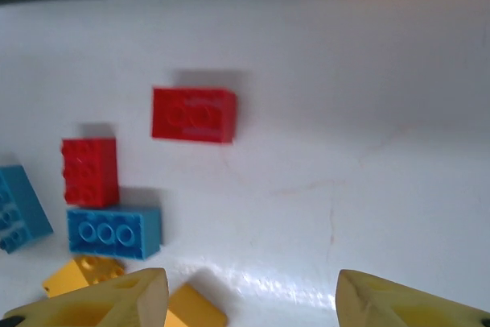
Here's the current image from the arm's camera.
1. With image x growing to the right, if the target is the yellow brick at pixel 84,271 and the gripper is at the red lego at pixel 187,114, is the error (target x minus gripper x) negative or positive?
negative
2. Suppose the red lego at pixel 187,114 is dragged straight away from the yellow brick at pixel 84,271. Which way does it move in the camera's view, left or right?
right
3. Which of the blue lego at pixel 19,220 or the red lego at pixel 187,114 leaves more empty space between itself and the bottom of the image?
the red lego
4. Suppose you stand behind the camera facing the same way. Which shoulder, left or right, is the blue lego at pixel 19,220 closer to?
left
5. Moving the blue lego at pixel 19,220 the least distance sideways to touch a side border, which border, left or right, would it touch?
left
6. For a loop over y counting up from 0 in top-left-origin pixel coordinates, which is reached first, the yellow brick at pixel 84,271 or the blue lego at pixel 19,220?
the blue lego
